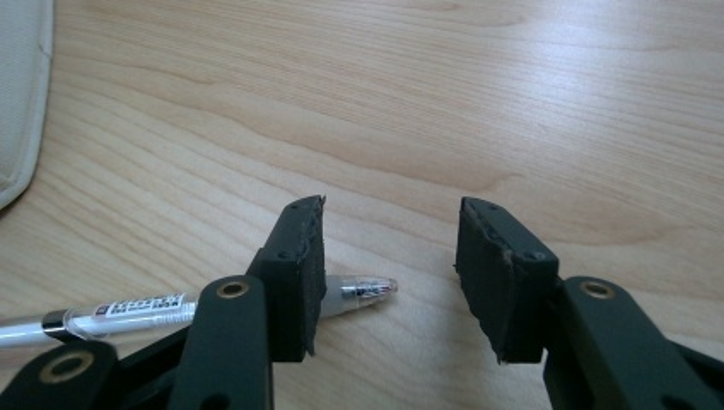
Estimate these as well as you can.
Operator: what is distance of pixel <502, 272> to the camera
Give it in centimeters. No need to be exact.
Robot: 7 cm, roughly.
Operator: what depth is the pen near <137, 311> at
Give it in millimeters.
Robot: Around 101 mm.
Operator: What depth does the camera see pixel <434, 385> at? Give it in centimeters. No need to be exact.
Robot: Close to 10 cm.
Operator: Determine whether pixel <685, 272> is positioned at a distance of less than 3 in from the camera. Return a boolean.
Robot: False
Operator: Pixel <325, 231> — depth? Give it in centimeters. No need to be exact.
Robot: The camera is 13 cm from pixel <325, 231>.
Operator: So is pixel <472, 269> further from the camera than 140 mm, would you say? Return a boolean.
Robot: False
